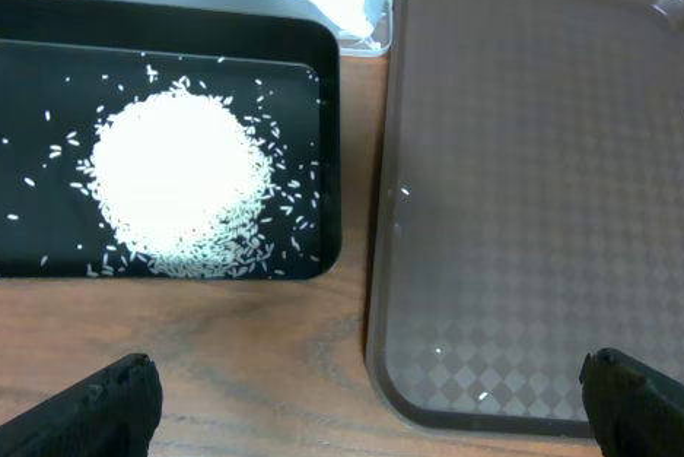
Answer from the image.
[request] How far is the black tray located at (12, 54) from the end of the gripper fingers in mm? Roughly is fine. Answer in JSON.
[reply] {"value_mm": 368}
